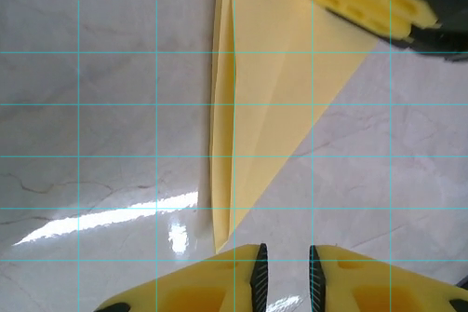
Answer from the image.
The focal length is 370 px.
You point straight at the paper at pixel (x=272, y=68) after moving 0.6 centimetres left and 2.7 centimetres up.
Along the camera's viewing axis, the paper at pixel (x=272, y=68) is 15.0 centimetres out.
